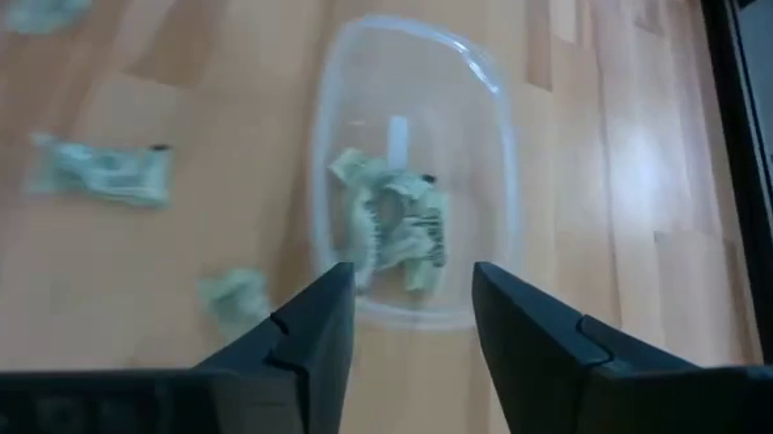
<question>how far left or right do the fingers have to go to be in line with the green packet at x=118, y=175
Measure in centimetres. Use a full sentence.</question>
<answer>The left-right offset of the green packet at x=118, y=175 with respect to the end effector is 12.4 centimetres to the left.</answer>
